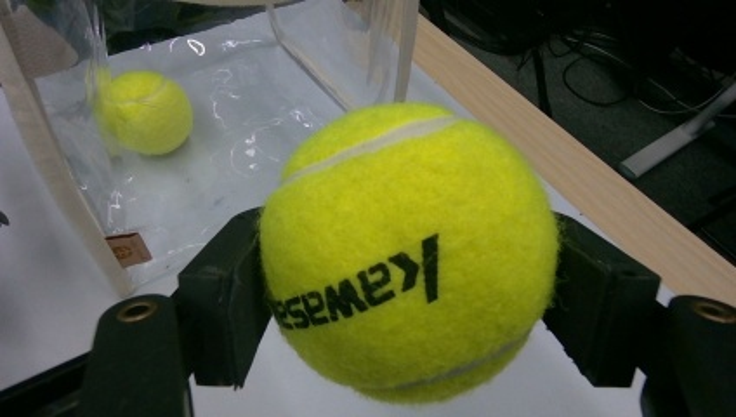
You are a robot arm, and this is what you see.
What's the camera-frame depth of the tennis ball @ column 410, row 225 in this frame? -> 6.4 cm
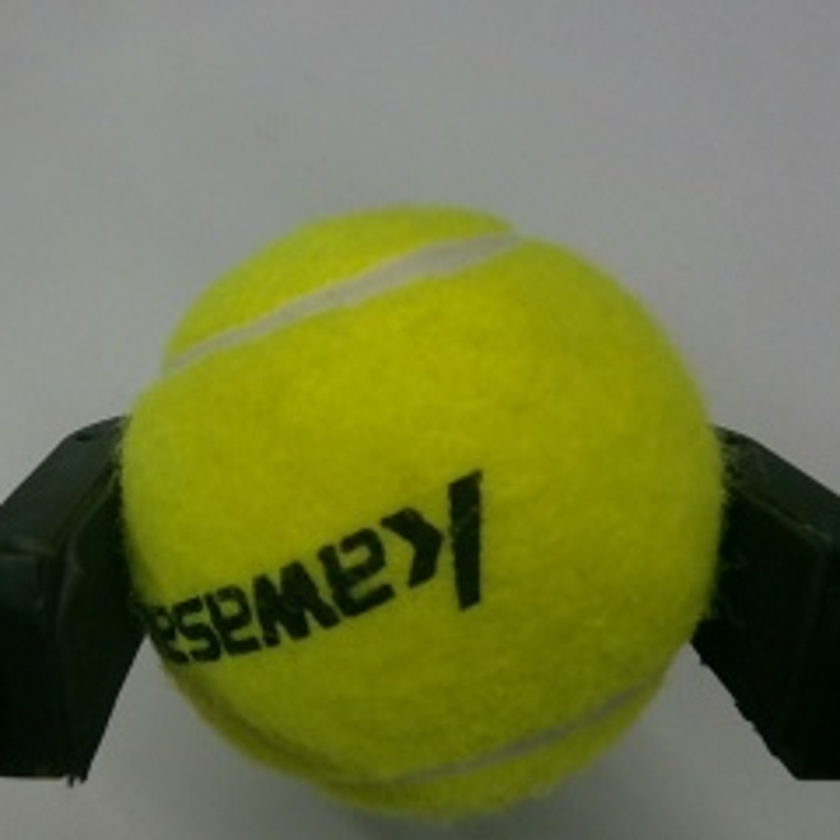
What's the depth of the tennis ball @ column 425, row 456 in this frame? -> 6.4 cm
